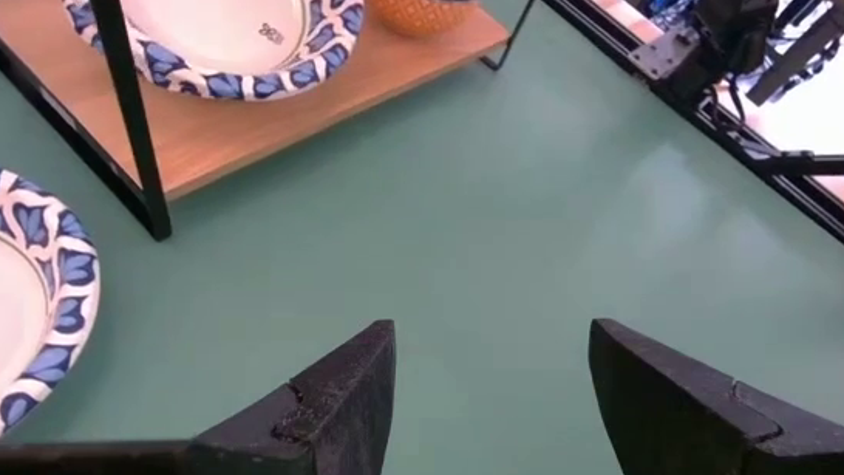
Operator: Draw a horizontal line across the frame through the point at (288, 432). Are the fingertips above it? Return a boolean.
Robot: True.
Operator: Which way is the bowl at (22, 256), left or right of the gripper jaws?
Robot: The lateral correction needed for the bowl at (22, 256) is to the left.
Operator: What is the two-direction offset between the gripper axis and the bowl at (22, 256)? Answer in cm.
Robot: Aligning the claw with the bowl at (22, 256) in the gripper's own frame takes 25.8 cm left and 4.3 cm down.
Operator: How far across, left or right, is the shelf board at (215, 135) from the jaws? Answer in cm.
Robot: The lateral move that lines the hand up with the shelf board at (215, 135) is 17.0 cm left.
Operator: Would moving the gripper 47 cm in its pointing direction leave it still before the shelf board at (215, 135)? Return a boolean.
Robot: False
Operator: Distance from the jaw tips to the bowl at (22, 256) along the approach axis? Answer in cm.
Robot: The gripper's remaining advance to be level with the bowl at (22, 256) is 17.3 cm.
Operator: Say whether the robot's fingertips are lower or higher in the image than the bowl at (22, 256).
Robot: In the image, the robot's fingertips appear lower than the bowl at (22, 256).
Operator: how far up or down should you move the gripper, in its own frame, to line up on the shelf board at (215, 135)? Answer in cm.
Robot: Aligning the fingers with the shelf board at (215, 135), as seen in the wrist camera, takes a vertical move of 1.6 cm up.
